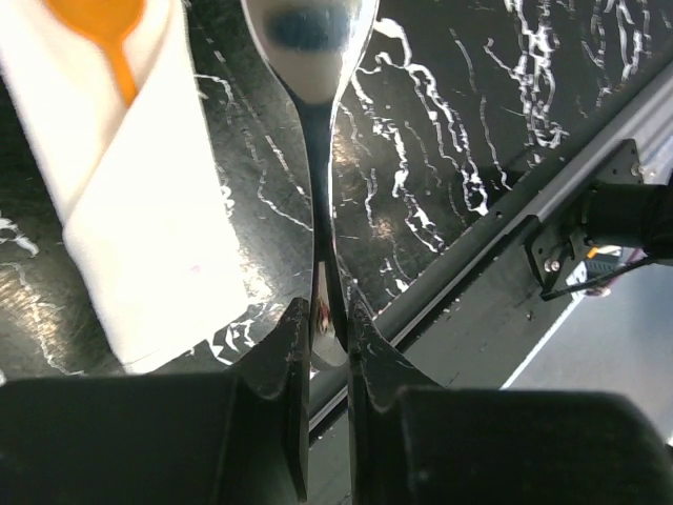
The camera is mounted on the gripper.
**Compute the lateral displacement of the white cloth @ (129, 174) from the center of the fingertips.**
From here, 98 mm to the left.

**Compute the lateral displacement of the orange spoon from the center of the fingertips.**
From here, 102 mm to the left.

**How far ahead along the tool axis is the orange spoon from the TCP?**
112 mm more.

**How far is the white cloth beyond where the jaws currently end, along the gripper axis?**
74 mm more.

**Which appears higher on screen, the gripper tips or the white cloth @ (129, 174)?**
In the frame, the white cloth @ (129, 174) appears higher than the gripper tips.

